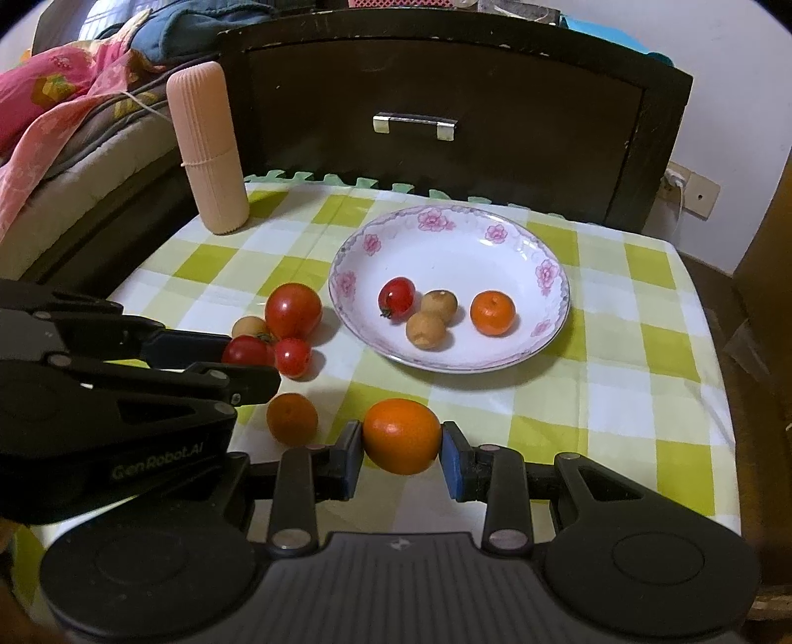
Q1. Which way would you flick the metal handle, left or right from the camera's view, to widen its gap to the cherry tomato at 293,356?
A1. right

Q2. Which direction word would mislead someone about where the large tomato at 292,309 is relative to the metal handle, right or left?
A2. right

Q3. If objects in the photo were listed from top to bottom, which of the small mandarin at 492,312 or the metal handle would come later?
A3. the small mandarin

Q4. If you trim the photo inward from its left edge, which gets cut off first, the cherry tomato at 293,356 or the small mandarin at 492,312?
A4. the cherry tomato

